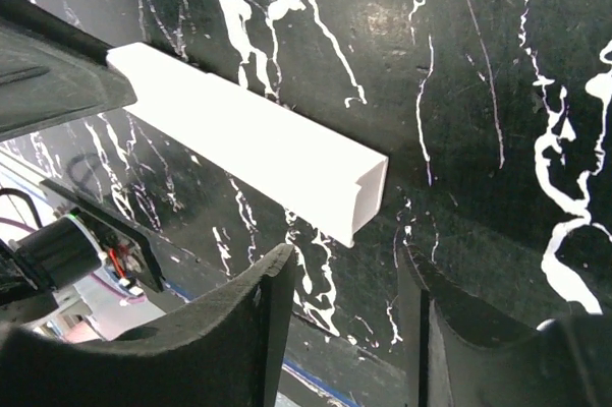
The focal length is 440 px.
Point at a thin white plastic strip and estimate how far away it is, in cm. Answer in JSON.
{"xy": [304, 166], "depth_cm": 16.7}
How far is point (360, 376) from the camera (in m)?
0.282
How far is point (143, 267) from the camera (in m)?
0.414
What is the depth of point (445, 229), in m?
0.174
